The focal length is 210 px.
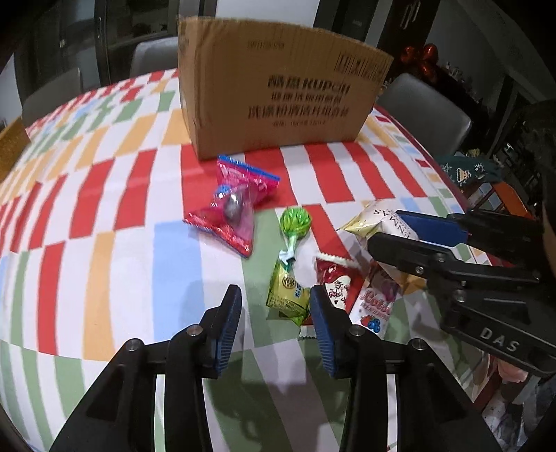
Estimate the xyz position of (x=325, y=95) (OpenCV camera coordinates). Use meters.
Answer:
(0.055, -0.155, 0.193)

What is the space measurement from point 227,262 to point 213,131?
126mm

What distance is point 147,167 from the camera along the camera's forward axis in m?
0.197

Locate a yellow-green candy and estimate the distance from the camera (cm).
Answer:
(288,296), 13.2 cm

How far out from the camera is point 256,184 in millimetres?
165

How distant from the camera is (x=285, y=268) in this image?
0.147 m

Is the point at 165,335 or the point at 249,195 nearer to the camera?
the point at 165,335

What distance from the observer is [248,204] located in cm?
16.8

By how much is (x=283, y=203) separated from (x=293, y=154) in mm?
80

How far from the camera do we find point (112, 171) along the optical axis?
18.8 centimetres

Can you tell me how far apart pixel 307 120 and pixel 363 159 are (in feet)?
0.331

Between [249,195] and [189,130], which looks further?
[189,130]

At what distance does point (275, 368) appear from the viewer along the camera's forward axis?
12.2 centimetres

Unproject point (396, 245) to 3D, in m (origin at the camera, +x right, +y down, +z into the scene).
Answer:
(0.067, 0.005, 0.104)

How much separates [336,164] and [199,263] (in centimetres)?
19.4

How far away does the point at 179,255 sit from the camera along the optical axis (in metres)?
0.153

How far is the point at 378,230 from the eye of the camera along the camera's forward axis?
0.117m

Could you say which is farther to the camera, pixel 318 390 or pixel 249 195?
pixel 249 195
